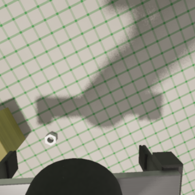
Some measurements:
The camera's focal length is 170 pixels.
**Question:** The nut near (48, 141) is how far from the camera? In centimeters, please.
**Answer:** 21.6cm

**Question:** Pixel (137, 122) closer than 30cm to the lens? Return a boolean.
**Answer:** True

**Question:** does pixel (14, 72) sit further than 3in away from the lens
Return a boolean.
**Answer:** True

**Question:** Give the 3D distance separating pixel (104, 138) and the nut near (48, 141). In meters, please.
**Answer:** 0.071m

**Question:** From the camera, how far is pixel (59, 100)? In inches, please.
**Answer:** 8.3in

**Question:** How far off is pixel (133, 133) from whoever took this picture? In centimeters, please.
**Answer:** 22.4cm

